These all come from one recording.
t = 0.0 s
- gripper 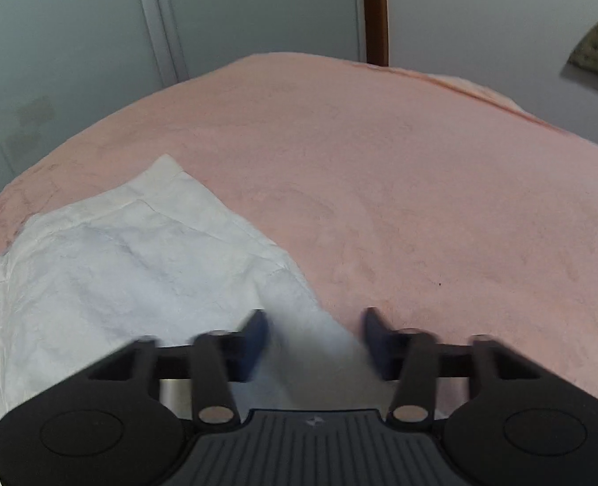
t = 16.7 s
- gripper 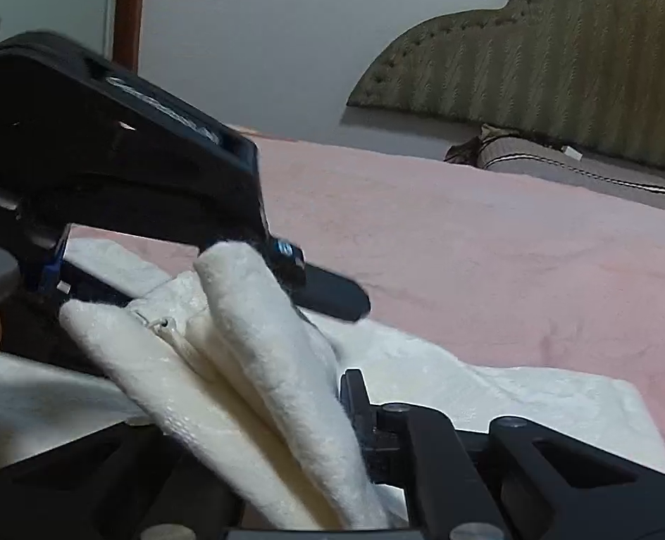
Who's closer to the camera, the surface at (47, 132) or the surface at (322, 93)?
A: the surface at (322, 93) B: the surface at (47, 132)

B: the surface at (47, 132)

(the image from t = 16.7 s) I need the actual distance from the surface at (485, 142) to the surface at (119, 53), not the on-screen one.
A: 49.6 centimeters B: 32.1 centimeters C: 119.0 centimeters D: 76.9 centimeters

C: 119.0 centimeters

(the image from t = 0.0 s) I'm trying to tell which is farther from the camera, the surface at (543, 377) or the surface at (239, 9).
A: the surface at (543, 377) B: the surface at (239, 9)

B: the surface at (239, 9)

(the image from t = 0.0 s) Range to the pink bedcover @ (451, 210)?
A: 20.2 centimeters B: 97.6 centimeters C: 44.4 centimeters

A: 20.2 centimeters

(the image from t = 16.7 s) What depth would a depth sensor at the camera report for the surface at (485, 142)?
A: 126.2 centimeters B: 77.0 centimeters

A: 126.2 centimeters

